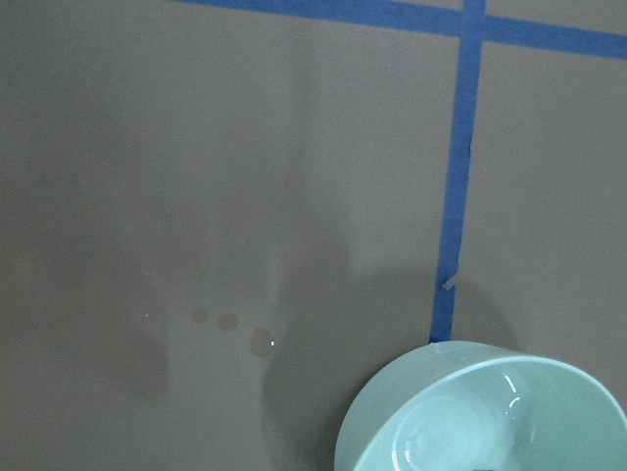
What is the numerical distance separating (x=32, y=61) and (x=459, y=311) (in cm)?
19.5

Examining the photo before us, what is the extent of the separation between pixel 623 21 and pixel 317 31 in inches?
5.49

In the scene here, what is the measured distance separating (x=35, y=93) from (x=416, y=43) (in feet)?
0.473

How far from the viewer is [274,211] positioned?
7.16 inches

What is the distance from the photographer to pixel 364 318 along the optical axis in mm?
196

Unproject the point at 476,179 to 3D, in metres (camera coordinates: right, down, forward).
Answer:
(0.071, -0.025, 0.197)

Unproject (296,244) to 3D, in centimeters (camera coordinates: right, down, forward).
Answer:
(-0.7, 0.3, 18.6)

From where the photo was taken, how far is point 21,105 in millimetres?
159

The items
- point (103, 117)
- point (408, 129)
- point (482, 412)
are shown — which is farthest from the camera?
point (482, 412)

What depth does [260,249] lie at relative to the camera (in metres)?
0.183

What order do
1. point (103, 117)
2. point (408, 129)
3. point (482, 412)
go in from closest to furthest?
point (103, 117), point (408, 129), point (482, 412)

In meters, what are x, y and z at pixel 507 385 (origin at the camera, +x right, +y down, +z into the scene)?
(0.088, 0.067, 0.207)

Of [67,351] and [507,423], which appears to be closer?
[67,351]

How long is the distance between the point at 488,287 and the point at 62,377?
181mm

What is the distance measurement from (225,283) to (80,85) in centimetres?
8.9

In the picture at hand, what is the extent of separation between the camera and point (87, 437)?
0.180 meters

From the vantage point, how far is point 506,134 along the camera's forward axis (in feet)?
0.646

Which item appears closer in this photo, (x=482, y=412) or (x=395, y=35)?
(x=395, y=35)

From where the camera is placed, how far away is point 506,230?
204 mm

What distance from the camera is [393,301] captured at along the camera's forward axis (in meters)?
0.198

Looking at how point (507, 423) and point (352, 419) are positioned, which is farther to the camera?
point (507, 423)

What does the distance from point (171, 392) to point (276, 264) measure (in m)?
0.067

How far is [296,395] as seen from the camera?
0.195 metres
